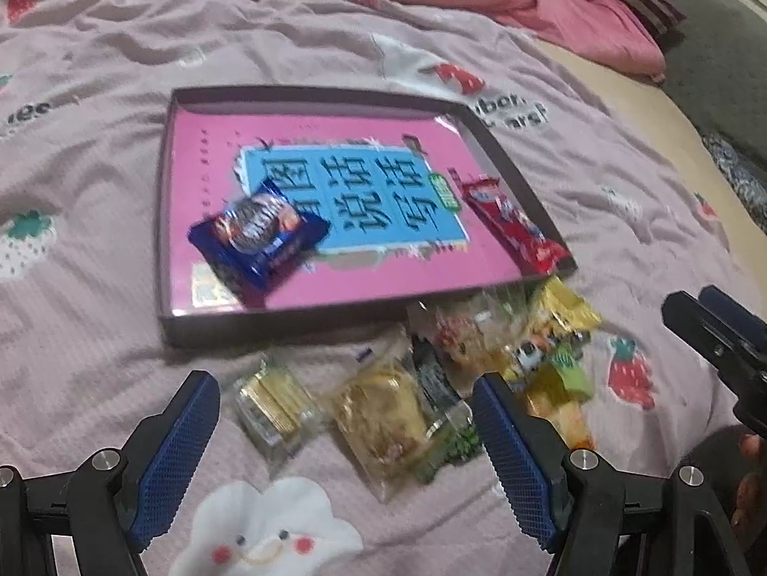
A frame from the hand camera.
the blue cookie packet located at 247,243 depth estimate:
9.2 inches
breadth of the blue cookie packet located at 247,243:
2.6 inches
